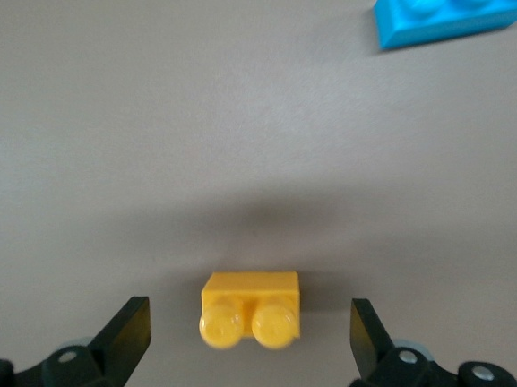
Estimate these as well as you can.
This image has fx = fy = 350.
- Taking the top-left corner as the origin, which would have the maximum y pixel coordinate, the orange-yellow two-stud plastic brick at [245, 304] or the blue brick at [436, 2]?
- the orange-yellow two-stud plastic brick
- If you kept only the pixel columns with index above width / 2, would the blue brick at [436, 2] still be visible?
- yes
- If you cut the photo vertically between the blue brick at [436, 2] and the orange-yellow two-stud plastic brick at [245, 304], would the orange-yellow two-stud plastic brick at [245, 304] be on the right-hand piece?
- no
